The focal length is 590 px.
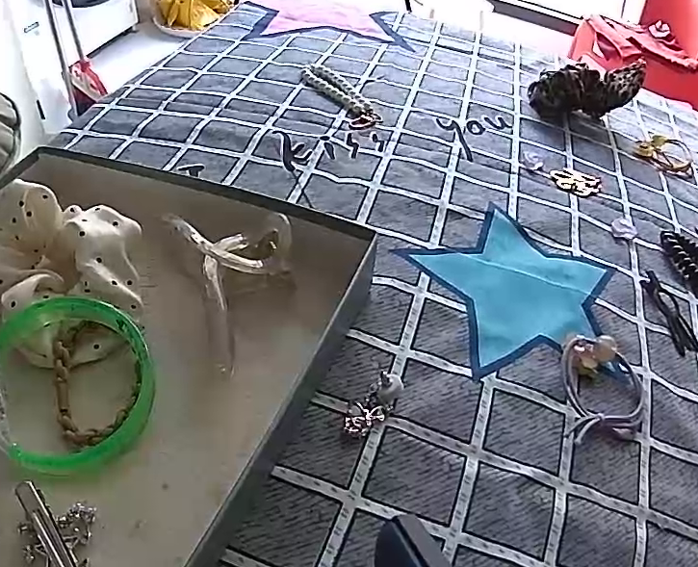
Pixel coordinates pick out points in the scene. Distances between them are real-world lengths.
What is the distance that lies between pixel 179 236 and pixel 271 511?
13.5 centimetres

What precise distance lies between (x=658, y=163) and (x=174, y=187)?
393 mm

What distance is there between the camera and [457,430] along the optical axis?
0.248 metres

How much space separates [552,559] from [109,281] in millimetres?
224

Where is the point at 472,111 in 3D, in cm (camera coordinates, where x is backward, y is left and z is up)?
(-46.0, -10.5, 13.8)

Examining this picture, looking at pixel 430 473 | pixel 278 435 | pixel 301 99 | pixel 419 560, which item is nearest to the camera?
pixel 419 560

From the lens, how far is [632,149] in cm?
45.9

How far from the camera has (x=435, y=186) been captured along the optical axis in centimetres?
37.3

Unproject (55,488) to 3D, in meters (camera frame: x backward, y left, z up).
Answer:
(-0.200, 0.113, -0.080)

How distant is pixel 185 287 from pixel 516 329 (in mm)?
168

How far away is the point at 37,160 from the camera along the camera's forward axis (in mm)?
316

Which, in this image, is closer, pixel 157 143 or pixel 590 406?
pixel 590 406

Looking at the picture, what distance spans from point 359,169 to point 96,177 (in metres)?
0.162

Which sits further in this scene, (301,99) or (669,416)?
(301,99)

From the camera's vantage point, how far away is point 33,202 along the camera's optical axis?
0.250 meters

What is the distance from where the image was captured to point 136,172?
1.004 feet

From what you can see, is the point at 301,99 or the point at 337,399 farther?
the point at 301,99

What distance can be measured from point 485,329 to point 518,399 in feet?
0.135

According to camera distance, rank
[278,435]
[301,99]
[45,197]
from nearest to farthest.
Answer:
1. [278,435]
2. [45,197]
3. [301,99]

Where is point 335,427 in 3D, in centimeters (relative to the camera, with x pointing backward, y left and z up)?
(-24.2, 0.5, -5.9)

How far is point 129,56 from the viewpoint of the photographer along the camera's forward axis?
1.801 metres

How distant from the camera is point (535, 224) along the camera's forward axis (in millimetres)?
359

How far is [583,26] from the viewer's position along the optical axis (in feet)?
5.249
